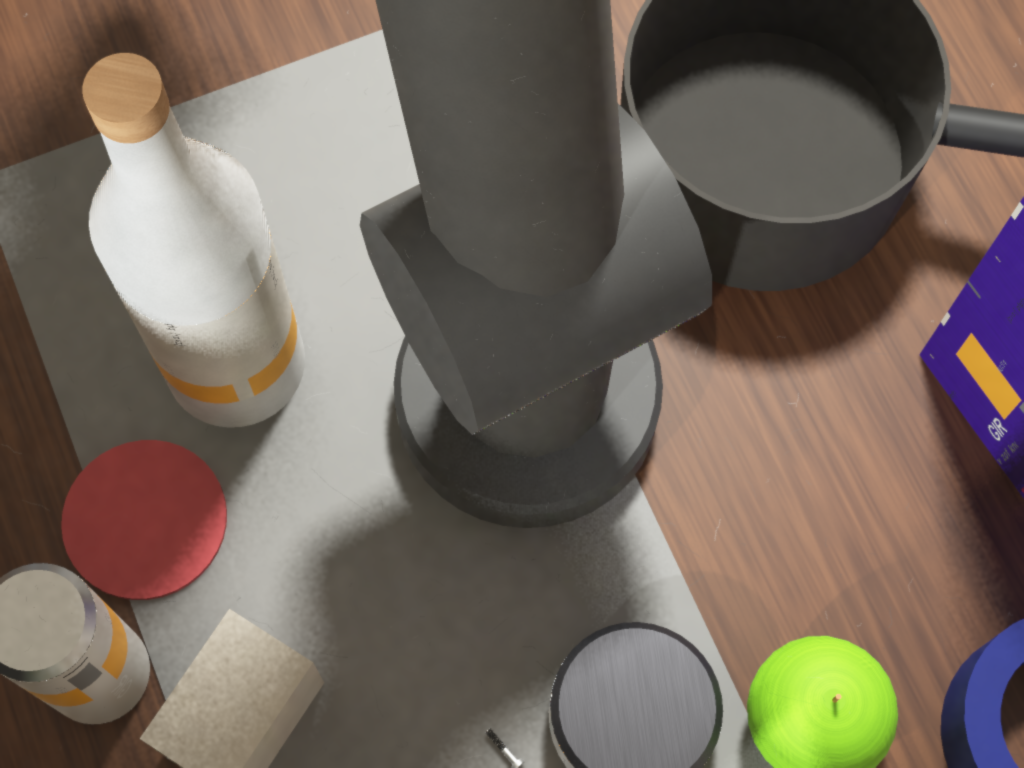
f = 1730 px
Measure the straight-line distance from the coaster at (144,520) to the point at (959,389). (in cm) 43.7 cm.
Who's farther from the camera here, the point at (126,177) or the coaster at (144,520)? The coaster at (144,520).
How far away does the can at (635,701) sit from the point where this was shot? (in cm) 84.6 cm.
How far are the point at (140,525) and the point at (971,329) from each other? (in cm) 44.0 cm.
